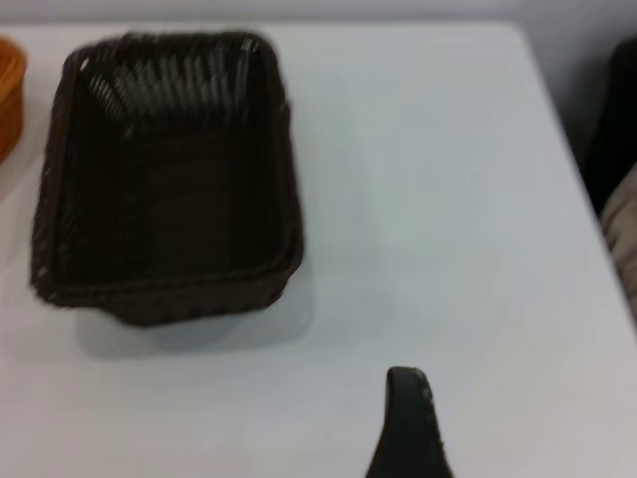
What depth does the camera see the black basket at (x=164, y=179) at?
The camera sees the black basket at (x=164, y=179) at a depth of 577 millimeters.
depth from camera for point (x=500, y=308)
Point (x=500, y=308) appears at a camera distance of 515 millimeters.
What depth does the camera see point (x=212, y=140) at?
The camera is separated from point (x=212, y=140) by 605 millimeters.
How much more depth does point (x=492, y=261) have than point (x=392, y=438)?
Point (x=492, y=261) is farther from the camera than point (x=392, y=438) by 444 millimeters.
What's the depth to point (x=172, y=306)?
Point (x=172, y=306) appears at a camera distance of 448 millimeters.
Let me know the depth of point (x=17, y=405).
In this image, the depth of point (x=17, y=405) is roughly 466 millimeters.
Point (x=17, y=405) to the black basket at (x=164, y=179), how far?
Between point (x=17, y=405) and the black basket at (x=164, y=179), the distance is 232 millimeters.
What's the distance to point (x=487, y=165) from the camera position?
Measured from the camera, point (x=487, y=165) is 598 millimeters away.
